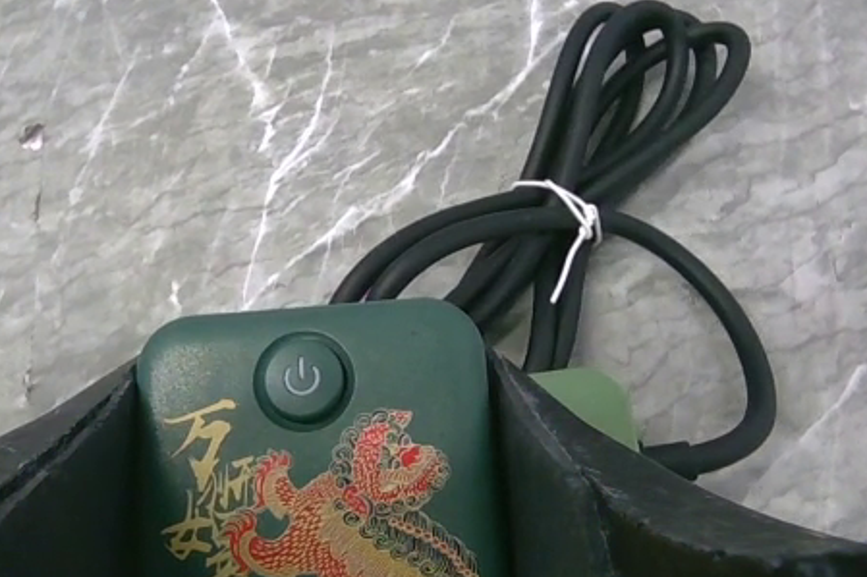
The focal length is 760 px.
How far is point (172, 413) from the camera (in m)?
0.117
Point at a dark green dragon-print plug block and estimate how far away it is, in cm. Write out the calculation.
Pixel: (323, 529)
Edges: (138, 505), (498, 483)
Span in pixels = √((498 - 138)² + (505 - 483)²) = 361 px
Real span ≈ 5.5 cm
Distance from the camera = focal length · real span / span in pixels = 760 · 5.5 / 361 = 11.6 cm
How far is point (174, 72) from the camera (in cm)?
28.5
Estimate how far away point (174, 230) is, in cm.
25.5
